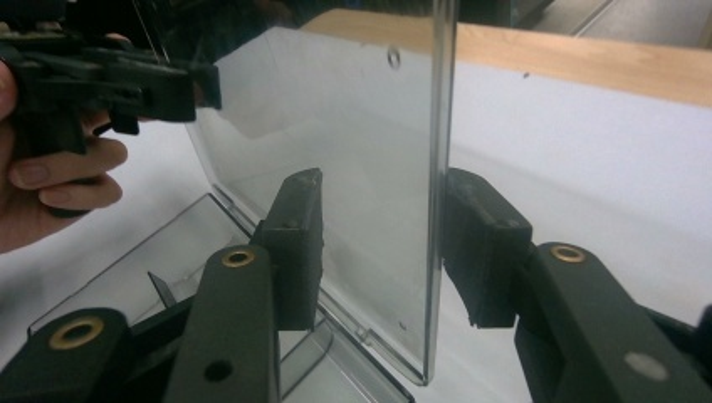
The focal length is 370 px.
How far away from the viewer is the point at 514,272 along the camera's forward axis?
7.6 centimetres

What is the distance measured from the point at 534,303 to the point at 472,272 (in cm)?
1.5

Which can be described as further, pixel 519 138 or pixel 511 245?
pixel 519 138

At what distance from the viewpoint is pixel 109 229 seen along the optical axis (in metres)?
0.32

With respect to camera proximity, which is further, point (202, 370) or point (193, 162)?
point (193, 162)

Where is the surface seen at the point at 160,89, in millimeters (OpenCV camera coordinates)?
(-89, -51, 167)

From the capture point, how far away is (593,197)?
0.21 m

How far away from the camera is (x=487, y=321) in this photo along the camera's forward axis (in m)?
0.08

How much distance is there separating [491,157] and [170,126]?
360 millimetres

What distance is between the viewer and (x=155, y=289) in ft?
0.79

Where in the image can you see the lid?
[336, 126]

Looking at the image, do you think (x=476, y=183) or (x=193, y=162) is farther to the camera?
(x=193, y=162)

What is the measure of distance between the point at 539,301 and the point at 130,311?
0.25 meters

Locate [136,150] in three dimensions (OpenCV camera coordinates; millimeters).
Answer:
(-245, -57, 408)

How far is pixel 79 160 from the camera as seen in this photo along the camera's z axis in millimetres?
200

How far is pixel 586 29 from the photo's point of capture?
1589mm

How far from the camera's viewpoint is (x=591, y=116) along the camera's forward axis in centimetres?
25.5

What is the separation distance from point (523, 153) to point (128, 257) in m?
0.26
